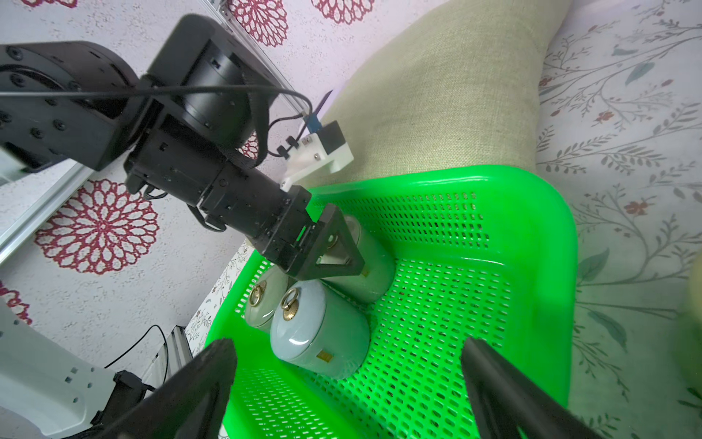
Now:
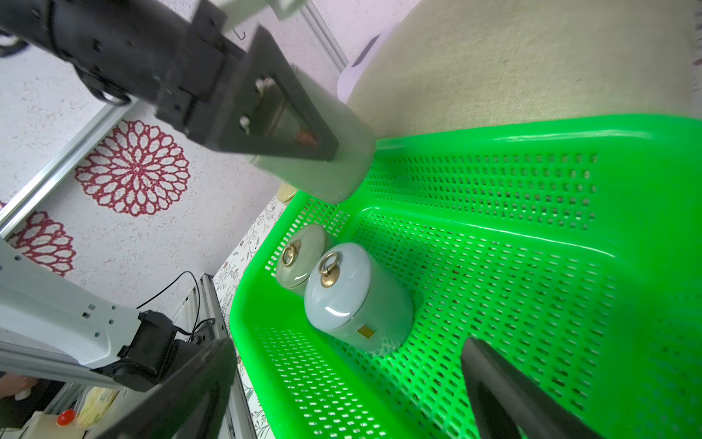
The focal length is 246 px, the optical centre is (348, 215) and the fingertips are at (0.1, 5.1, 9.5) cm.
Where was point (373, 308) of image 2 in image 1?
[331, 334]
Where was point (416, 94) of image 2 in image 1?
[354, 147]
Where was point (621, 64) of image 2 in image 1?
[484, 127]
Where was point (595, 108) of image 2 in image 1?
[471, 159]
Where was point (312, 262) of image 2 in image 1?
[276, 300]
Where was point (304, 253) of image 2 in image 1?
[269, 292]
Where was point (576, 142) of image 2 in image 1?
[460, 185]
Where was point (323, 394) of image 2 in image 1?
[294, 427]
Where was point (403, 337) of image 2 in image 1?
[362, 358]
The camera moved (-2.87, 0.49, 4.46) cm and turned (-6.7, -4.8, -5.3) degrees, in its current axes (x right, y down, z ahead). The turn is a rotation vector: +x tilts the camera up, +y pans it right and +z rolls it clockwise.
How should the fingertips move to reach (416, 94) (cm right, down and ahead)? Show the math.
In image 1: (354, 147)
Lens distortion: small
Corrected for the turn = (354, 147) rotated by (6.7, 4.8, 5.3) degrees = (383, 116)
Disparity in x = 383 - 416 = -33 px
Pixels from centre = 383 - 348 = 35 px
Depth = (focal length × move right - pixels from centre × move ahead) / disparity = (246 × (-2.87) - 35 × 4.46) / (-33) = (-706.02 - 156.1) / (-33) = -862.12 / (-33) = 26.1 cm
Right of the camera ≈ 7.3 cm
Down from the camera ≈ -12.0 cm
Offset = (right, down, depth) - fingertips = (7.3, -12.0, 26.1) - (0.1, 5.1, 9.5) = (7.2, -17.1, 16.6) cm
Would the fingertips close on that exact spot? no
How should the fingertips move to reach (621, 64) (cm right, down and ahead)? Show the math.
In image 1: (484, 127)
Lens distortion: small
Corrected for the turn = (484, 127) rotated by (6.7, 4.8, 5.3) degrees = (530, 103)
Disparity in x = 530 - 621 = -91 px
Pixels from centre = 530 - 348 = 182 px
Depth = (focal length × move right - pixels from centre × move ahead) / disparity = (246 × (-2.87) - 182 × 4.46) / (-91) = (-706.02 - 811.72) / (-91) = -1517.74 / (-91) = 16.7 cm
Right of the camera ≈ 18.7 cm
Down from the camera ≈ -9.6 cm
Offset = (right, down, depth) - fingertips = (18.7, -9.6, 16.7) - (0.1, 5.1, 9.5) = (18.6, -14.7, 7.2) cm
Would the fingertips close on that exact spot? no
